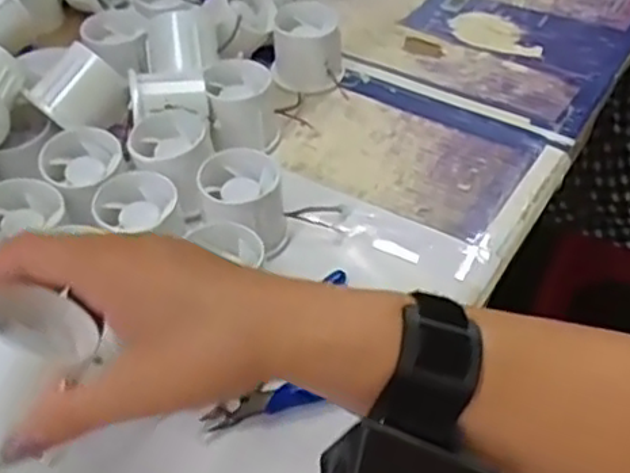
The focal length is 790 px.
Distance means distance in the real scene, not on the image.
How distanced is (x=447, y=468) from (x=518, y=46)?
0.461 metres

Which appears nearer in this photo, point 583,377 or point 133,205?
point 583,377

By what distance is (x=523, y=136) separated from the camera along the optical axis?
57.9 centimetres

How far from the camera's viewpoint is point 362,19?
70.8 cm

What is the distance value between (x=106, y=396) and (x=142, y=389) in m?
0.014

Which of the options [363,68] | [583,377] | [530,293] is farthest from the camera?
[530,293]

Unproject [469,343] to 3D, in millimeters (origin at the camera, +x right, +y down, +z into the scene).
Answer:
(63, 44, 319)

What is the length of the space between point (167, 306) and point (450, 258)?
9.55 inches

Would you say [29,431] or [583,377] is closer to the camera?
[29,431]

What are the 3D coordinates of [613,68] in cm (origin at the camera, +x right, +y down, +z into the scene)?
(24.9, -14.0, 65.4)

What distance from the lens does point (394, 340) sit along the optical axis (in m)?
0.307

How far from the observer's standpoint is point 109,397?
303mm

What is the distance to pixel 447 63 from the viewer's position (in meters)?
0.655

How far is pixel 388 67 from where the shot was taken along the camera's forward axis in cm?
65.3

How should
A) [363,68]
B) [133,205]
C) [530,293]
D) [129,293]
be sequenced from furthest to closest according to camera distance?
[530,293] > [363,68] > [133,205] > [129,293]

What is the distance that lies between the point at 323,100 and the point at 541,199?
0.187 meters

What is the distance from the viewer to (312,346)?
0.301 m

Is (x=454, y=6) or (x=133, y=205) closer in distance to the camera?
(x=133, y=205)

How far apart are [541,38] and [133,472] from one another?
19.65 inches

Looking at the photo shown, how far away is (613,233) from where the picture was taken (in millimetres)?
893

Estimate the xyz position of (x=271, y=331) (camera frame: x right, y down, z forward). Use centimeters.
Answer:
(-1.7, 3.6, 30.0)

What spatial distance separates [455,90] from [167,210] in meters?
0.269

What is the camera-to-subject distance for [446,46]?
67.3 centimetres
